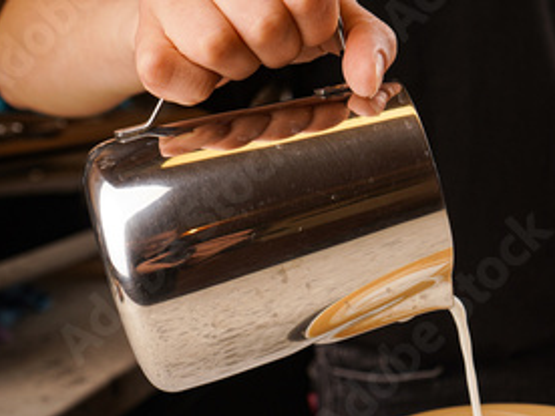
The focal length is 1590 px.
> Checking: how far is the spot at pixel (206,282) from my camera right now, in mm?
It's about 532 mm away.
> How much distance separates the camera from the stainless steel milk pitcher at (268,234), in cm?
Looks like 54.0 cm.
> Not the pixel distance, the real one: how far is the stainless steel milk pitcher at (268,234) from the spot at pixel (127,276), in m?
That's roughly 0.050 m.
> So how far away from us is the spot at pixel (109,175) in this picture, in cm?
The camera is 52.9 cm from the spot at pixel (109,175).
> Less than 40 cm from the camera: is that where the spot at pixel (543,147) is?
No.
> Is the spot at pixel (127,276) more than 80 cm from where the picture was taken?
No.
